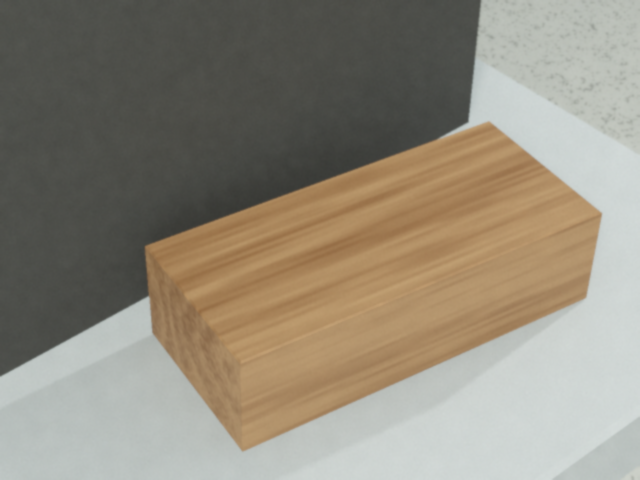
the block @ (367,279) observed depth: 384 millimeters
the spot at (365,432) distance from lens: 387 millimeters
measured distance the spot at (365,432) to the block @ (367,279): 43 millimeters
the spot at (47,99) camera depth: 361 millimeters
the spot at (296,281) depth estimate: 383 millimeters
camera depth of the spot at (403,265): 389 millimeters
